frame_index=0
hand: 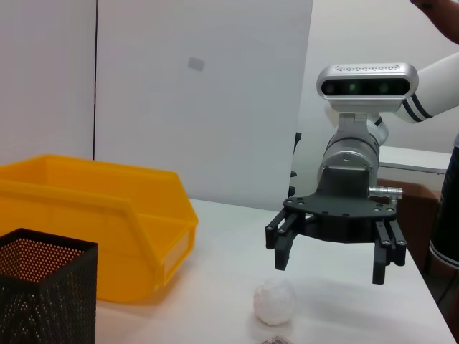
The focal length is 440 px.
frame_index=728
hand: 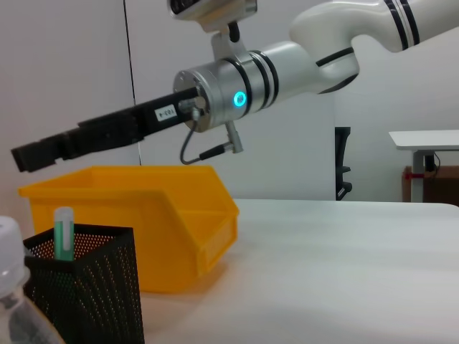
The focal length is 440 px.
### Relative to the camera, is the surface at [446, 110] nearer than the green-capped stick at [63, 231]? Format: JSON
{"estimate": false}

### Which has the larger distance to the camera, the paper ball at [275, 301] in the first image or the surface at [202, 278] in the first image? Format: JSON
{"estimate": "surface at [202, 278] in the first image"}

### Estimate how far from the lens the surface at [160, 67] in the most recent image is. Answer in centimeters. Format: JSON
{"estimate_cm": 87.9}

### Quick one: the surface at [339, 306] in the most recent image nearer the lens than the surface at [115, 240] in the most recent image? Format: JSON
{"estimate": false}

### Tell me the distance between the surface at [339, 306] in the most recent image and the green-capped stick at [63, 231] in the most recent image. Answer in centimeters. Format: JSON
{"estimate_cm": 27.2}

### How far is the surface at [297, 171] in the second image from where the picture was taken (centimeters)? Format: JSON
{"estimate_cm": 87.5}

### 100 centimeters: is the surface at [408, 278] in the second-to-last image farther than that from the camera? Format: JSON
{"estimate": false}

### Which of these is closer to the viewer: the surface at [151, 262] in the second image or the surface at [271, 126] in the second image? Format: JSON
{"estimate": "surface at [151, 262] in the second image"}

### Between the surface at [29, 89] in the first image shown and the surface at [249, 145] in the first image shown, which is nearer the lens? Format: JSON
{"estimate": "surface at [29, 89] in the first image shown"}

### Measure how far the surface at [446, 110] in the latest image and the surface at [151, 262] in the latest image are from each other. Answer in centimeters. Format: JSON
{"estimate_cm": 223.5}

